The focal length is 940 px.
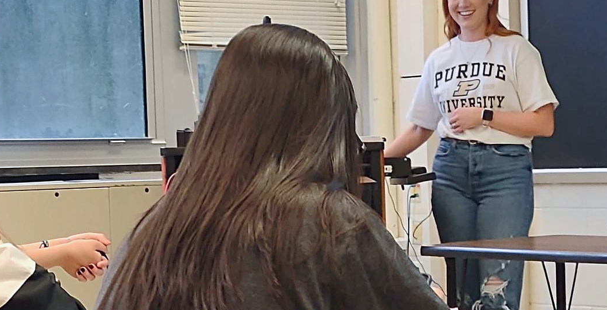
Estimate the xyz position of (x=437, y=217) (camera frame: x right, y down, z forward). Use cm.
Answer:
(45, 21, 316)

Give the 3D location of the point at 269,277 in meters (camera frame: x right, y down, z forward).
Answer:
(-0.04, 0.14, 1.10)

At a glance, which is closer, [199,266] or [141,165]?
[199,266]

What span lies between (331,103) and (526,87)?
2.01m

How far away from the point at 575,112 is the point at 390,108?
76cm

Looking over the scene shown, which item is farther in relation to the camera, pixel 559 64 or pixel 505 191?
pixel 559 64

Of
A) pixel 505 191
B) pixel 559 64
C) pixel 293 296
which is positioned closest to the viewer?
pixel 293 296

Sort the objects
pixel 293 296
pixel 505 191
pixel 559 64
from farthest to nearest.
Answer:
pixel 559 64
pixel 505 191
pixel 293 296

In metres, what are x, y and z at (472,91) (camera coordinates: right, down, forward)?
(0.56, -0.21, 3.11)

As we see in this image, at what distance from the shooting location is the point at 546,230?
12.0ft

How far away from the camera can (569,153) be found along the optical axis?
3.60 m

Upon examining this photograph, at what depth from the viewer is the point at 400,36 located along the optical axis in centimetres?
388

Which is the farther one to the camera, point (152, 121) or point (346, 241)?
point (152, 121)

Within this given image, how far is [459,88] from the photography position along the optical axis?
3145 mm

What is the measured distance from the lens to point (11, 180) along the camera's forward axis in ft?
10.7

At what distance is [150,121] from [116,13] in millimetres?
417

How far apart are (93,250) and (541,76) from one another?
180 centimetres

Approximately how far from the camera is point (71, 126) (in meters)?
3.39

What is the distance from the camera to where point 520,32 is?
12.1ft

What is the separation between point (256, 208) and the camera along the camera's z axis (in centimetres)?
113

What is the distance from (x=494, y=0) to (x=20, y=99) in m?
1.68

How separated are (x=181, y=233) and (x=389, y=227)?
2.78 metres

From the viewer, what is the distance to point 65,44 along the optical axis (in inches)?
133
